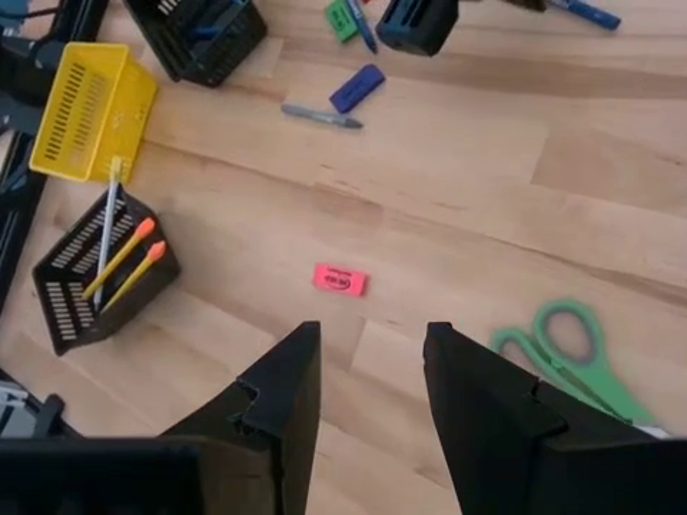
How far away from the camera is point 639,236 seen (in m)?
0.309

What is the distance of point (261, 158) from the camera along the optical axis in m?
0.454

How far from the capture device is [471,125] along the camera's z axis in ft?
1.212

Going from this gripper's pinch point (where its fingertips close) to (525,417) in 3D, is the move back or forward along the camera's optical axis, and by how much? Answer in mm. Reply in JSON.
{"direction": "back", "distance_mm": 45}

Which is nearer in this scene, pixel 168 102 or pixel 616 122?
pixel 616 122

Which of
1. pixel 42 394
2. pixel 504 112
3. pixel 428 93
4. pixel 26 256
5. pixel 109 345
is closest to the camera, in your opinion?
pixel 504 112

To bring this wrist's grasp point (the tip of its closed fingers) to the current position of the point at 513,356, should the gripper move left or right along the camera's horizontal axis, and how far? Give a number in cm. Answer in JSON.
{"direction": "right", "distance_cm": 11.1}

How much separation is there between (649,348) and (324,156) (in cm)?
28.8

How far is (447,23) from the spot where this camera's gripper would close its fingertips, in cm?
23.6

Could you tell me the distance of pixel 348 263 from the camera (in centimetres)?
39.6

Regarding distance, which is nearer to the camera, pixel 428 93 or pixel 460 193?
pixel 460 193

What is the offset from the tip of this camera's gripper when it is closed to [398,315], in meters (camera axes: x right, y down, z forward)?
(0.035, 0.027, 0.261)

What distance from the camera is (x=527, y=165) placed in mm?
347

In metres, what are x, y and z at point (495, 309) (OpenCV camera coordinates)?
(0.110, 0.038, 0.340)

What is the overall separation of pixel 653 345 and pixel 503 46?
24.4 centimetres

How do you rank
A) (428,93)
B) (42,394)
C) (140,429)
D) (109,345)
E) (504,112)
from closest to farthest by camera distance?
(504,112)
(428,93)
(140,429)
(109,345)
(42,394)

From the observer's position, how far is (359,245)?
1.293ft

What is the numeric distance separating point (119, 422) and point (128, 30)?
0.470 meters

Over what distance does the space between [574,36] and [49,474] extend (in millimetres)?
409

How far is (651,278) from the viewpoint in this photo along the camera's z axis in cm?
30.2

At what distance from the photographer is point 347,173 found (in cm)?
41.0

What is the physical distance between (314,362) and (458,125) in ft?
1.079

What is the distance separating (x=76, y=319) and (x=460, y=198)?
0.416 metres

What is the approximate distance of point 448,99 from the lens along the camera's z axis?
1.250 feet

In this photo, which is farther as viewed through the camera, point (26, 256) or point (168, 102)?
point (26, 256)

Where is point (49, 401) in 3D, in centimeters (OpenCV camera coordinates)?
(-34.0, 16.6, 52.5)

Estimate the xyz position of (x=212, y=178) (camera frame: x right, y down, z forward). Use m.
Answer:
(-0.135, -0.082, 0.477)
